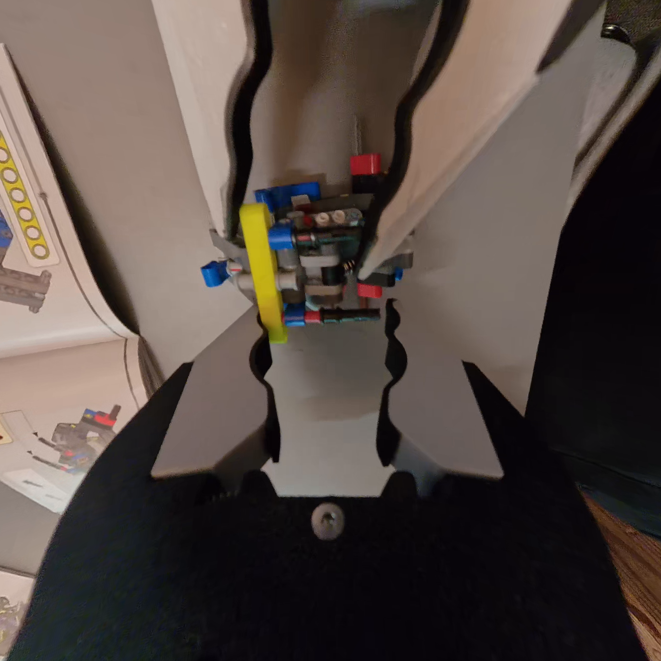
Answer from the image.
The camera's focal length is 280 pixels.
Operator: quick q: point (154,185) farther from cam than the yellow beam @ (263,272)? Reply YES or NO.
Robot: YES
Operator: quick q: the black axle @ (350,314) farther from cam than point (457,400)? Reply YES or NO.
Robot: YES
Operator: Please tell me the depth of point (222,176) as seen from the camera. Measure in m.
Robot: roughly 0.075 metres
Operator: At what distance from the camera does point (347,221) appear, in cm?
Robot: roughly 11.6 centimetres
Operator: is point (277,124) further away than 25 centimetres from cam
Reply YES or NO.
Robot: NO
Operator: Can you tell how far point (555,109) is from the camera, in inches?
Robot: roughly 5.9 inches
